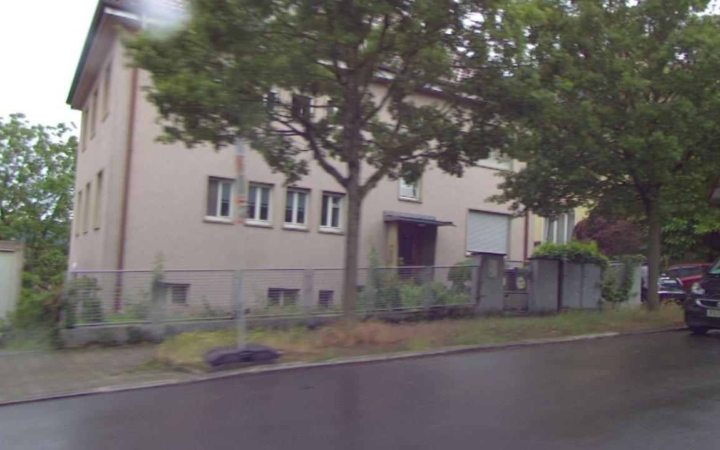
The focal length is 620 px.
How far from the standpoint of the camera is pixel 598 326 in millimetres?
10547

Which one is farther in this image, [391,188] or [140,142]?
[391,188]

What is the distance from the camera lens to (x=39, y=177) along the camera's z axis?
31710 millimetres

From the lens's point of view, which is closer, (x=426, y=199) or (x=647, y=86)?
(x=647, y=86)

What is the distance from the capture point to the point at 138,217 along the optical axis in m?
15.6

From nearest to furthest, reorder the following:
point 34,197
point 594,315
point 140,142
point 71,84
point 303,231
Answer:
point 594,315
point 140,142
point 303,231
point 71,84
point 34,197

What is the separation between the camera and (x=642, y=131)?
11.9m

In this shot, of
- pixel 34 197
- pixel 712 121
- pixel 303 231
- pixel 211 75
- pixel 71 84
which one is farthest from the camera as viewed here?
pixel 34 197

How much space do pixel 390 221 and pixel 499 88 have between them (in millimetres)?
8560

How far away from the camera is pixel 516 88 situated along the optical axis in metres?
9.86

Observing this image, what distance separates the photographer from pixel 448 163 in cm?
1207

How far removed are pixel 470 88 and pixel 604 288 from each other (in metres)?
8.79

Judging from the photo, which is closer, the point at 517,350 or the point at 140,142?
the point at 517,350

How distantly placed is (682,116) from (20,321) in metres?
12.7

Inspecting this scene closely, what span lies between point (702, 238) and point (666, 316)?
1199 centimetres

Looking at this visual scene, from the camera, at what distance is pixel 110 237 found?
50.1 feet

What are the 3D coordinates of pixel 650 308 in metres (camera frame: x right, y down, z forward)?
(5.68, 1.58, 12.29)

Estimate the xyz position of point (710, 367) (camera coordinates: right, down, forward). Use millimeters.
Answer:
(5681, 2231, 10207)

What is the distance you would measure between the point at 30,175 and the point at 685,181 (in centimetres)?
3436

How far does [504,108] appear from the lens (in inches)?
412

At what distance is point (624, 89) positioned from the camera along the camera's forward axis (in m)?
10.8

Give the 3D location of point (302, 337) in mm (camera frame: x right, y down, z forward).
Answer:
(-826, 1522, 8617)

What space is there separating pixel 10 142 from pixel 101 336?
26.0 metres
